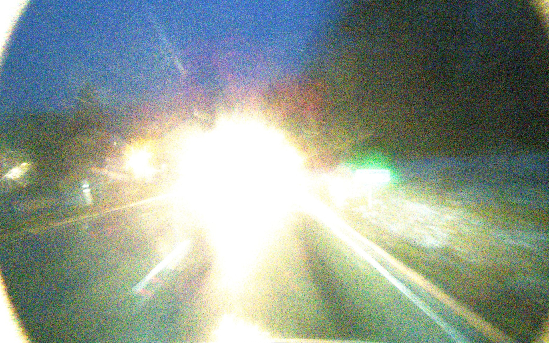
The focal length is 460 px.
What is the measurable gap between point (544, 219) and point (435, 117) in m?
11.6

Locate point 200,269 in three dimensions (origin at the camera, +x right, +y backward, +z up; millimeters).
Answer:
(-1203, -7051, -1468)

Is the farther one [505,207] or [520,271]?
[505,207]

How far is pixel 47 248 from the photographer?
27.3 feet

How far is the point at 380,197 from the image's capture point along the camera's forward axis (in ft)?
50.9

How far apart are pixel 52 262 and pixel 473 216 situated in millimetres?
7594

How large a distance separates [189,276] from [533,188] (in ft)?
20.1

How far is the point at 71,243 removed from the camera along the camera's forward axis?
29.5 ft

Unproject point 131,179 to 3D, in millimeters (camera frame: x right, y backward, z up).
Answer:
(-21955, -68587, -1586)

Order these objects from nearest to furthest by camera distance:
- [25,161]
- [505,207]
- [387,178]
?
[505,207], [387,178], [25,161]

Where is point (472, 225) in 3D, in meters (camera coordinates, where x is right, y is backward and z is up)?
(3.60, -8.58, -1.01)

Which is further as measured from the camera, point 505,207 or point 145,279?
point 505,207

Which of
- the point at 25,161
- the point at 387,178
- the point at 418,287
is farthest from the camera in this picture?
the point at 25,161

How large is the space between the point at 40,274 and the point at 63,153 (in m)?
72.0

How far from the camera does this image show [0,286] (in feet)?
19.1

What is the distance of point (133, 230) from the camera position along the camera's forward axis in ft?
36.8

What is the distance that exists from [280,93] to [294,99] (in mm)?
2244

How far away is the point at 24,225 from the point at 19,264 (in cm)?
431

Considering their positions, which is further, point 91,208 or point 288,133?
point 288,133

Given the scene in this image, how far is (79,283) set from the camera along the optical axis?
6066 mm

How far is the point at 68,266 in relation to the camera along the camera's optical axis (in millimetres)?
7225

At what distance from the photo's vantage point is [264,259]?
7.78 meters

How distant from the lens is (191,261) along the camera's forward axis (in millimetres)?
7652
